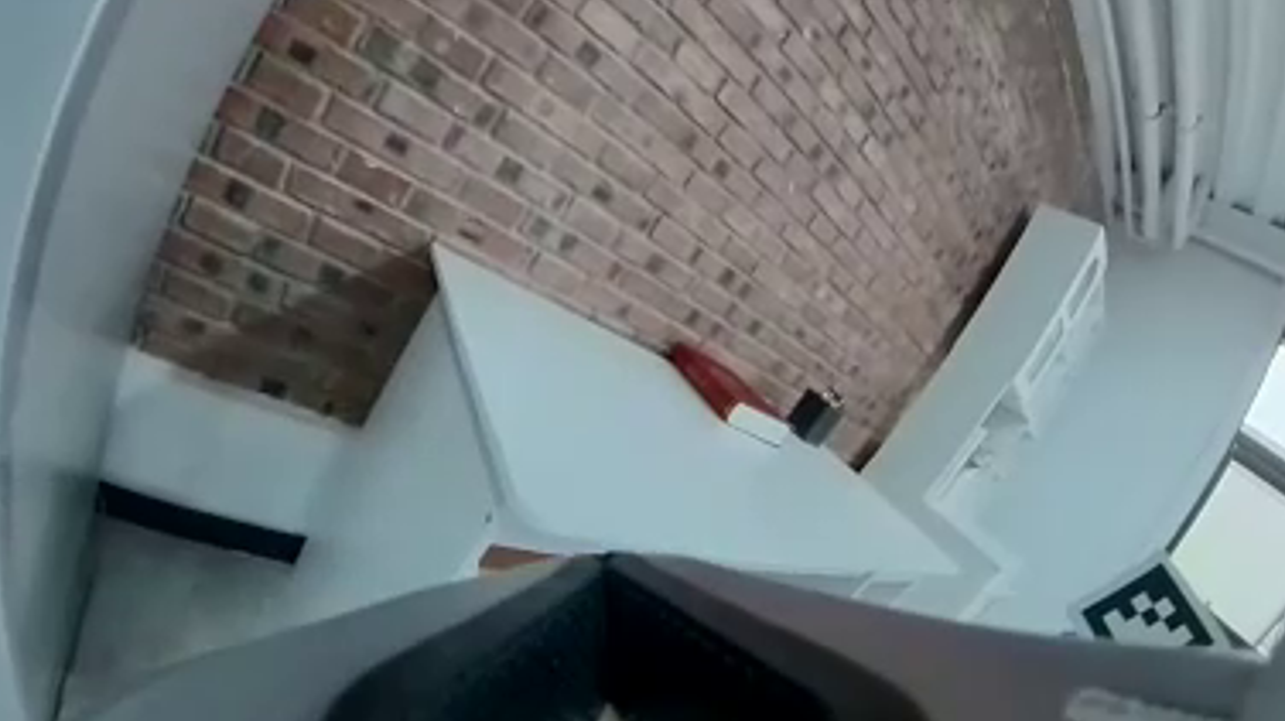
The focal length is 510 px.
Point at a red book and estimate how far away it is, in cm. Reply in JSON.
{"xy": [722, 387], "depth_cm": 98.2}
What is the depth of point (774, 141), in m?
1.028
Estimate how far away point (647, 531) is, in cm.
42.3
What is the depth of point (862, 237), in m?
1.276
